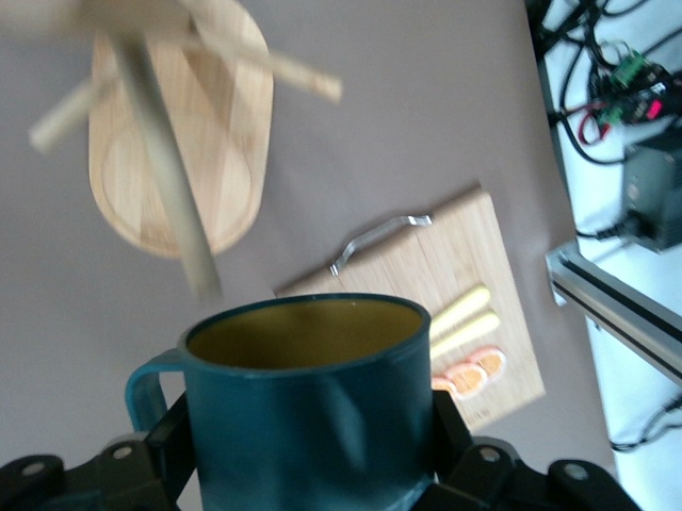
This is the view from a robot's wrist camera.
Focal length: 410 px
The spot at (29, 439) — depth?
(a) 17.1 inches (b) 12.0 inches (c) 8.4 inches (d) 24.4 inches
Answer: (a) 17.1 inches
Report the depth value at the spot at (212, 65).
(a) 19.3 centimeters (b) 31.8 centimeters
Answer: (b) 31.8 centimeters
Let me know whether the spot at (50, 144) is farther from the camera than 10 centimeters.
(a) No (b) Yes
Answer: (b) Yes
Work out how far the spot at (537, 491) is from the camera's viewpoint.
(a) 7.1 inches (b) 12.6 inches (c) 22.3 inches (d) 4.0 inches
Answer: (d) 4.0 inches
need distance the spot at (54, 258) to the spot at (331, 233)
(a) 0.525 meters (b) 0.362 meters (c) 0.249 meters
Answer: (c) 0.249 meters
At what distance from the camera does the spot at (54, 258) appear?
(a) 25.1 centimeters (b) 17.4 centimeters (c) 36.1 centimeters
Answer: (c) 36.1 centimeters
